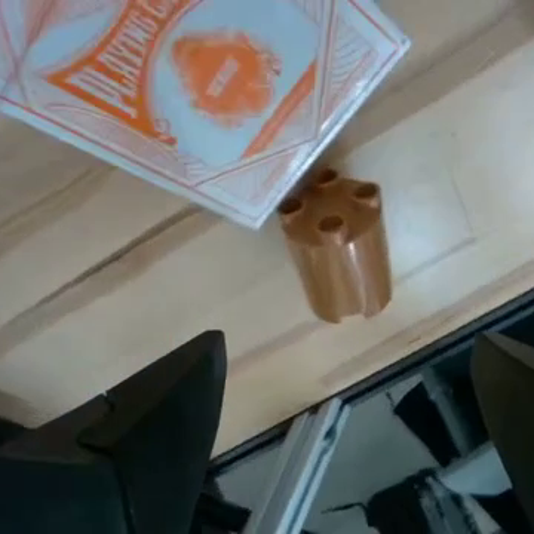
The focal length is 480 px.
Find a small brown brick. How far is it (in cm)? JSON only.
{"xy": [334, 267], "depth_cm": 14.7}
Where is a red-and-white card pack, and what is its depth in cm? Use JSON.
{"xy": [147, 91], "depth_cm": 10.7}
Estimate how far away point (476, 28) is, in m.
0.137
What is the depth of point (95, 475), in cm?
5.3
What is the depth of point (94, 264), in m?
0.159
